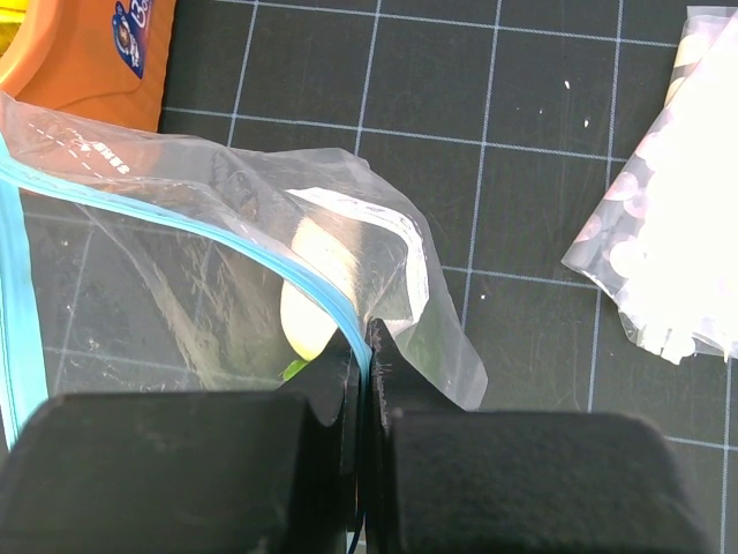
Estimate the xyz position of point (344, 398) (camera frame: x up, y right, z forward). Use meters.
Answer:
(-0.022, -0.005, 0.081)

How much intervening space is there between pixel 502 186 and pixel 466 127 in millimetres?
58

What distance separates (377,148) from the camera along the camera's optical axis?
0.38 meters

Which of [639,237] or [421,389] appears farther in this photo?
[639,237]

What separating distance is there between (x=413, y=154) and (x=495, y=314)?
147 millimetres

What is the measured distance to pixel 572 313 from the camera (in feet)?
1.17

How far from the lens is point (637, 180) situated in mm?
335

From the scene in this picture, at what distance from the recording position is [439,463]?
3.1 cm

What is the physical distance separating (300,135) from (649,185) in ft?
0.91

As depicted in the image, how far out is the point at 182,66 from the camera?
39.2cm

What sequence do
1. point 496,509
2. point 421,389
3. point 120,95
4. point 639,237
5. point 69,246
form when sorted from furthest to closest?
point 69,246 > point 639,237 > point 120,95 > point 421,389 > point 496,509

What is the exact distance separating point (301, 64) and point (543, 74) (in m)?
0.21

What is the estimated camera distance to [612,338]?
352 mm

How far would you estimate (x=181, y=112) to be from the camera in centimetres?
38.7

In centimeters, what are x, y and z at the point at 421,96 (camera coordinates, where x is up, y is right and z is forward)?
(15.3, 4.3, 38.2)

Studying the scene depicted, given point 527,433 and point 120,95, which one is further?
point 120,95

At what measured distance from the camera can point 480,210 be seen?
1.207 ft
